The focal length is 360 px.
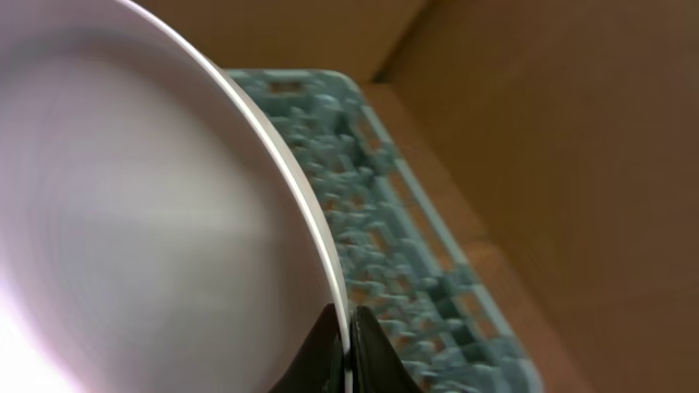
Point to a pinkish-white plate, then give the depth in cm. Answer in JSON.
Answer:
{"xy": [132, 218], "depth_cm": 12.0}

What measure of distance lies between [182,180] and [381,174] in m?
0.376

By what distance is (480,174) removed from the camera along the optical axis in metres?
0.599

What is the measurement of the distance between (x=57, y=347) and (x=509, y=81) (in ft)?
1.914

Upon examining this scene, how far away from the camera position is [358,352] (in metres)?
0.069

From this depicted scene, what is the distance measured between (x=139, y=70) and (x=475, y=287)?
0.396 m

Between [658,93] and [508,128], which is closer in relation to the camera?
[658,93]

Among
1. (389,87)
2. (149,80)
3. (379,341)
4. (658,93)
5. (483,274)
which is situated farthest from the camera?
(389,87)

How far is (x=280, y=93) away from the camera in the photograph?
1.561 feet

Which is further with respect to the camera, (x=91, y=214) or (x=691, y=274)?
(x=691, y=274)

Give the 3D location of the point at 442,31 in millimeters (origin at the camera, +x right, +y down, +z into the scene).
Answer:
(164, -278, 598)

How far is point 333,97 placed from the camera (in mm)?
510

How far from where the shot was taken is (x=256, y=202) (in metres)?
0.109

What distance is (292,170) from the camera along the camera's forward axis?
3.51 inches

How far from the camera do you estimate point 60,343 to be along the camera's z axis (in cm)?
13.2

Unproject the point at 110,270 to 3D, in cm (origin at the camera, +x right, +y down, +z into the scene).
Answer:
(-8.3, 2.7, 12.4)

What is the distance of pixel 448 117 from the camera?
24.53 inches

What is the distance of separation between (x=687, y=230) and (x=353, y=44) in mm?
529
